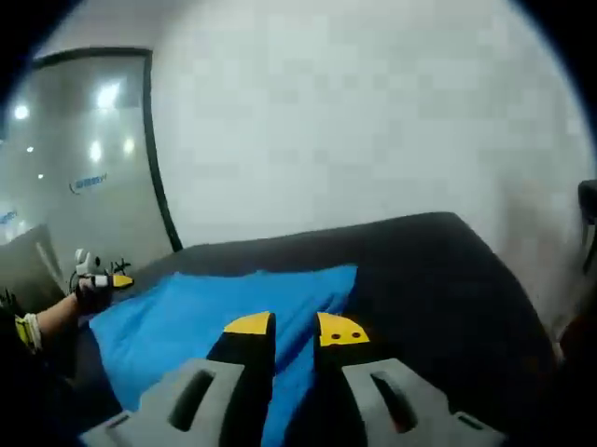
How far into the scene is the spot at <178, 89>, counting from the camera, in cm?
68.5 centimetres
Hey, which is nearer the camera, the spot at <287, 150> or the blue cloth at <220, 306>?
The blue cloth at <220, 306>
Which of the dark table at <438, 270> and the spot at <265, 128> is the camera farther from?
The spot at <265, 128>
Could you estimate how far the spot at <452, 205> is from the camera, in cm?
39.7 centimetres
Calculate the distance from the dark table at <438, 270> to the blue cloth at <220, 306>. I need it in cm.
31.6 centimetres
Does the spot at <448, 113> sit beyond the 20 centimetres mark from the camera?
Yes
